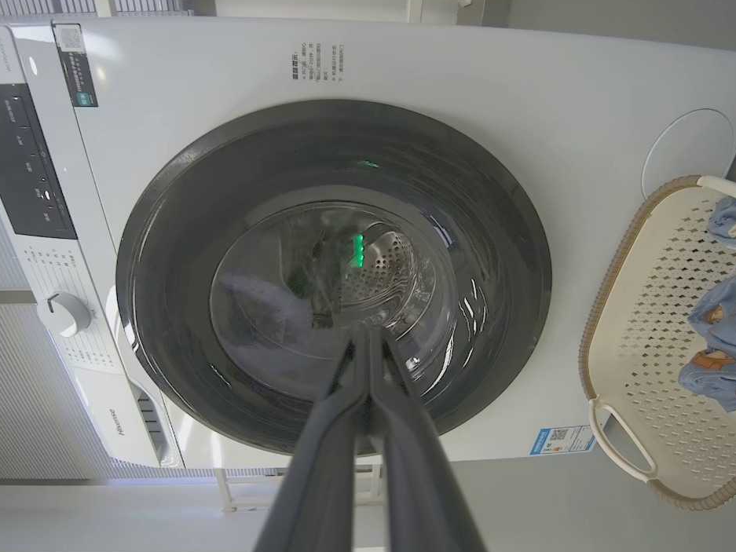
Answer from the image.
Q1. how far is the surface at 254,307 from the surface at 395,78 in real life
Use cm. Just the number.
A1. 30.0

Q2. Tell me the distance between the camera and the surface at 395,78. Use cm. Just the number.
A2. 33.9

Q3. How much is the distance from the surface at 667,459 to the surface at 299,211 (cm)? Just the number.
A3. 45.8

